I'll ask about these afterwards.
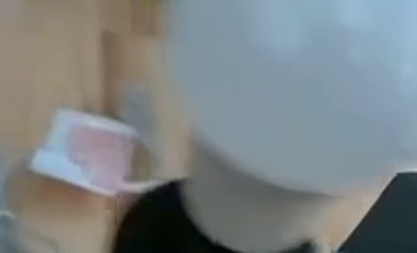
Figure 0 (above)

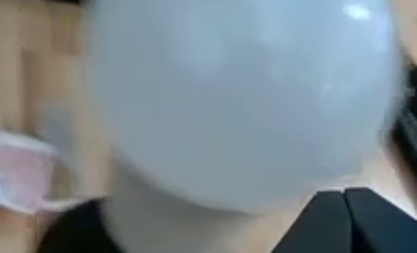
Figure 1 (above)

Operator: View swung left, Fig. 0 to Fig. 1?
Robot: no
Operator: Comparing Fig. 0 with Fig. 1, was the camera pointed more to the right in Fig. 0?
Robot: no
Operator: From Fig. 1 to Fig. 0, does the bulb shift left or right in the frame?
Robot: right
